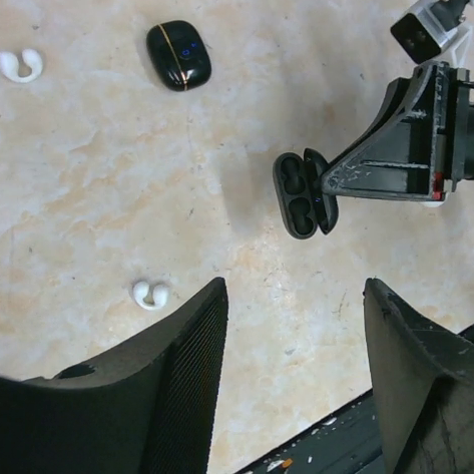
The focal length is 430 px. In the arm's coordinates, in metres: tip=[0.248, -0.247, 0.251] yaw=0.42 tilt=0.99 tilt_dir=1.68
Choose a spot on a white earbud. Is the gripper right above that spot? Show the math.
White earbud: pixel (7, 60)
Spot straight below the gripper: (177, 268)
Gap right in the picture ≈ -0.123 m
Gap up in the picture ≈ 0.147 m
Picture right, in the arm's axes = (cos(yaw), sin(yaw)) = (cos(0.42), sin(0.42)) = (0.913, 0.408)
Picture up, in the arm's axes = (-sin(yaw), cos(yaw)) = (-0.408, 0.913)
Move = gap right × picture right + gap up × picture up = -0.123 × (0.913, 0.408) + 0.147 × (-0.408, 0.913) = (-0.172, 0.084) m
New position = tip + move = (0.248, -0.247) + (-0.172, 0.084) = (0.076, -0.163) m
Length of the move = √((-0.172)² + 0.084²) = 0.191 m
Lined up (within 0.02 m)? 0.191 ≥ 0.02, so no
